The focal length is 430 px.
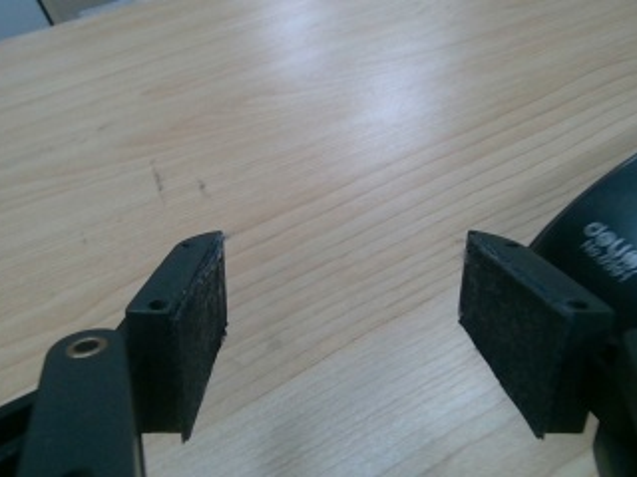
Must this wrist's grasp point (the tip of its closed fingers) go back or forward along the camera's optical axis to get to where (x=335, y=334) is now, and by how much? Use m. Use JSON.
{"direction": "forward", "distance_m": 0.051}

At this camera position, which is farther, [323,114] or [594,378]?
[323,114]

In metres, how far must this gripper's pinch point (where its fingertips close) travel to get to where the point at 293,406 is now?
0.063

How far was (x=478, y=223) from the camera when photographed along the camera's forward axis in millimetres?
195

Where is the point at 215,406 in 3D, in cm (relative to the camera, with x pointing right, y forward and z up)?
(-3.6, 15.1, -5.9)

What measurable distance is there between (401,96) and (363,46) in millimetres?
70

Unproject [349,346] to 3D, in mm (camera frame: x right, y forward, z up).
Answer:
(11, 162, -40)

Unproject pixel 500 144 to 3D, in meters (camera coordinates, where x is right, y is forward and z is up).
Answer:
(0.095, 0.229, 0.049)

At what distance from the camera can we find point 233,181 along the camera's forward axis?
22.7cm

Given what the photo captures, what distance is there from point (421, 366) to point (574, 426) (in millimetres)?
80

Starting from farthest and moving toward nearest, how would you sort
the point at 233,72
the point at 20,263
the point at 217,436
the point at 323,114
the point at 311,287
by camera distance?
the point at 233,72 > the point at 323,114 > the point at 20,263 > the point at 311,287 > the point at 217,436

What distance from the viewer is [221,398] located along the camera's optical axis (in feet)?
0.501

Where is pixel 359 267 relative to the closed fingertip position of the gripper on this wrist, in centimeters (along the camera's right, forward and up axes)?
(1.3, 7.1, -0.5)

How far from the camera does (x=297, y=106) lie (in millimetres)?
268

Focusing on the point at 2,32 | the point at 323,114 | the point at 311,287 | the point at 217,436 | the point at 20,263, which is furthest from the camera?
the point at 2,32

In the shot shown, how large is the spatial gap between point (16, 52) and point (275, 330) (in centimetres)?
36.8

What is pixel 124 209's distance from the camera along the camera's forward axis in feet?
0.725

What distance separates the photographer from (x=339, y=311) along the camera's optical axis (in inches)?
6.77

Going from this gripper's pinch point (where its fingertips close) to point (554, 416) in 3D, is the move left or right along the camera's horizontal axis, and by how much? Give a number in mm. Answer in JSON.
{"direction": "right", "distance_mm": 36}

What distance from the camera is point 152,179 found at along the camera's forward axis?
23.5 centimetres

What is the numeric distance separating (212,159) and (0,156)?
0.468 feet

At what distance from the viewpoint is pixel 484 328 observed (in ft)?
0.315

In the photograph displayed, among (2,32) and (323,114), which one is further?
(2,32)

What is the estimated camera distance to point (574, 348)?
72 millimetres

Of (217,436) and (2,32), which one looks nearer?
(217,436)

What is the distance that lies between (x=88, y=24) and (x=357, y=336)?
0.391 metres

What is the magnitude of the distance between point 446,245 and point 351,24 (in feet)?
0.740
